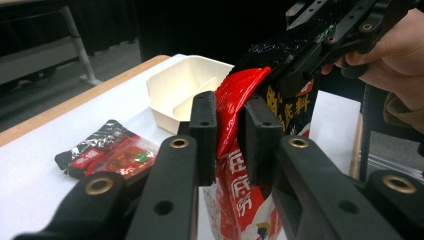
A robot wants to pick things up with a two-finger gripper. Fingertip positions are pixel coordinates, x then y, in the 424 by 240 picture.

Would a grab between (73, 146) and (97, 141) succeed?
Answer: No

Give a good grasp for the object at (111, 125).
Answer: [[79, 140], [92, 147]]

